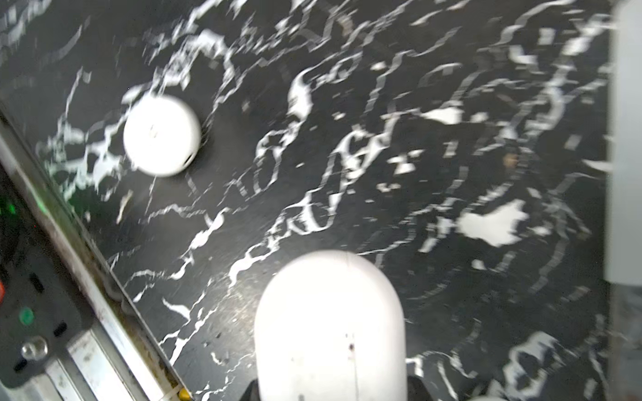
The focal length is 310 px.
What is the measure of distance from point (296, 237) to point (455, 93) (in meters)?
0.14

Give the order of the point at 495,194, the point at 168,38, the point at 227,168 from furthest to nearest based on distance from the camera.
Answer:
the point at 168,38 > the point at 227,168 > the point at 495,194

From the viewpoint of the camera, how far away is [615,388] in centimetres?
17.1

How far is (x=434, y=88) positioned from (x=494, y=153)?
58 mm

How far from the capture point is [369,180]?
20.8 centimetres

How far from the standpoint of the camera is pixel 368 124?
0.702 ft

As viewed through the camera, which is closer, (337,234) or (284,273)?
(284,273)

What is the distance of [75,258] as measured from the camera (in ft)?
0.73

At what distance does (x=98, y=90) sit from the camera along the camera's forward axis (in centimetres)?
24.0

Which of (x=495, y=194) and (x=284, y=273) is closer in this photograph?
(x=284, y=273)

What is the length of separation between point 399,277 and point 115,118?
227 mm

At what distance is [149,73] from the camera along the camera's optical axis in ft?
0.78

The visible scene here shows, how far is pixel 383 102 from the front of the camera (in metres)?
0.21

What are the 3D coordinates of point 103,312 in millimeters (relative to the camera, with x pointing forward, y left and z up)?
(214, 147, -72)

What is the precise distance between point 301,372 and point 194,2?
260mm

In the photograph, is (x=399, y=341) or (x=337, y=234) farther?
(x=337, y=234)

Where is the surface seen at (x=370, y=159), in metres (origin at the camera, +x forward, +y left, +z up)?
(0.210, -0.034, 0.025)

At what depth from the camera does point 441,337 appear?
0.19 meters

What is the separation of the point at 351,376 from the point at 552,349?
0.584 ft

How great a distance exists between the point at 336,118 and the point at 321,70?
3.5cm

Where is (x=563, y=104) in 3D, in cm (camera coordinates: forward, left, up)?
(20.1, -16.1, 5.9)

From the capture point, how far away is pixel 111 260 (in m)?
0.22

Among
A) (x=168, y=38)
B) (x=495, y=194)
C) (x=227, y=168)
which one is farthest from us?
(x=168, y=38)
